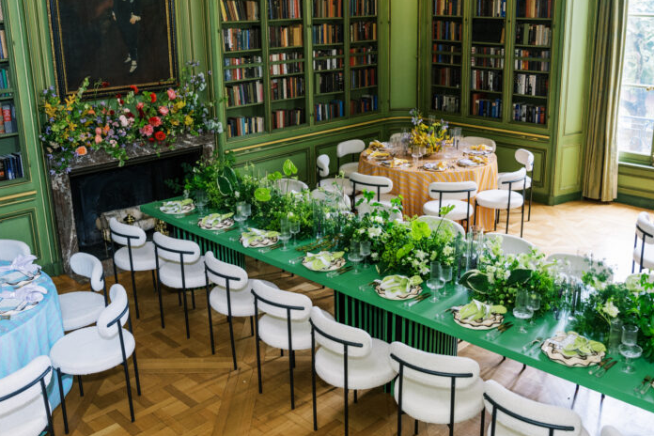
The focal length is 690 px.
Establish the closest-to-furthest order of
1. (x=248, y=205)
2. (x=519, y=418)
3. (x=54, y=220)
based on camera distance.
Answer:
(x=519, y=418) < (x=248, y=205) < (x=54, y=220)

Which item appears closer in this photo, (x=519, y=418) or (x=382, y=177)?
(x=519, y=418)

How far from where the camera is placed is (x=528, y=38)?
28.4 feet

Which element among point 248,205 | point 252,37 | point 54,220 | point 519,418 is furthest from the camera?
point 252,37

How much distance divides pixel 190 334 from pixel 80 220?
224 centimetres

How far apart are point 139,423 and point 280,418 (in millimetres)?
916

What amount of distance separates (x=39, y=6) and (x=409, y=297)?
4.48m

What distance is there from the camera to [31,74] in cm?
645

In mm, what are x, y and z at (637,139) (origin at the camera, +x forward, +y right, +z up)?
(8583, 4015, 1011)

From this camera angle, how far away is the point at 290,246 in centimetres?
516

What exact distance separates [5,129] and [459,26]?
574cm

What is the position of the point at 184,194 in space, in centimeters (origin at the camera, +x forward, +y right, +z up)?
(711, -143, 24)

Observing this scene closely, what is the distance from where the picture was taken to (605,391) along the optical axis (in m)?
3.29

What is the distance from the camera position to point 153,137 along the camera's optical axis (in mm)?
7193

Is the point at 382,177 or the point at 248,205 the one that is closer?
the point at 248,205

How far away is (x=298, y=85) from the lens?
8762 millimetres

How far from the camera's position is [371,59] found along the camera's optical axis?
9548 millimetres

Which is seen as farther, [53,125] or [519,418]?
[53,125]

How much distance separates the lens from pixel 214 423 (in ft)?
15.2

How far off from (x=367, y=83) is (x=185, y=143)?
10.1ft

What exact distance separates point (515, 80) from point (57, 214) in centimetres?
574

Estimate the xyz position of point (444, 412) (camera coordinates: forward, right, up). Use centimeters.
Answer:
(370, 63, -104)

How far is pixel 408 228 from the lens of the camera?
4.65 meters
